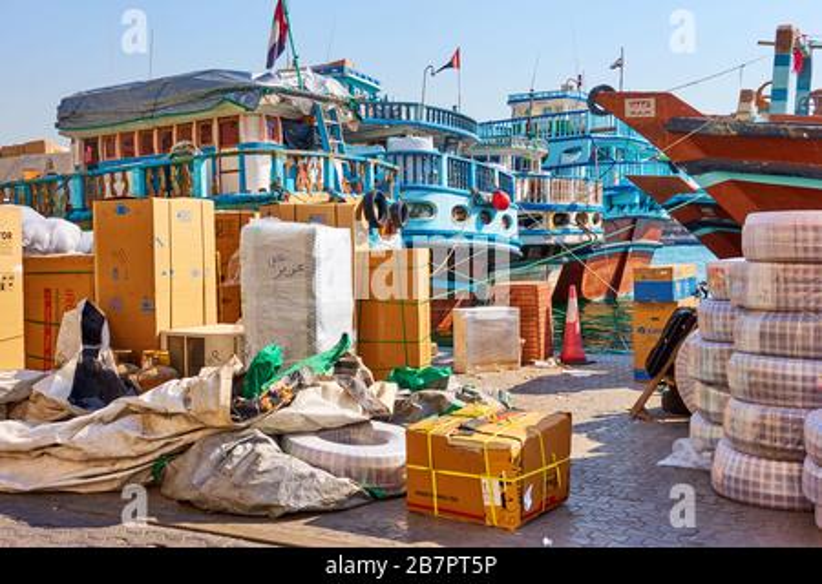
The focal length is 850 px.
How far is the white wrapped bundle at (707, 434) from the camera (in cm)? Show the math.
Edges: (698, 412), (698, 450)
Actual size ~ 28.6 cm
Size in the image = 450 - 412 = 38 px
Depth = focal length * actual size / size in the image = 850 * 28.6 / 38 = 639.7 cm
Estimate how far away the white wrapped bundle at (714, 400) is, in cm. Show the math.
Edges: (694, 387), (729, 397)
Actual size ~ 26.7 cm
Size in the image = sqrt((729 - 694)**2 + (397 - 387)**2) = 36 px
Depth = focal length * actual size / size in the image = 850 * 26.7 / 36 = 630.4 cm
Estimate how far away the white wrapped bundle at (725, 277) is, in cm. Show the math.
Edges: (727, 258), (727, 300)
Actual size ~ 32.5 cm
Size in the image = 300 - 258 = 42 px
Depth = focal length * actual size / size in the image = 850 * 32.5 / 42 = 657.7 cm
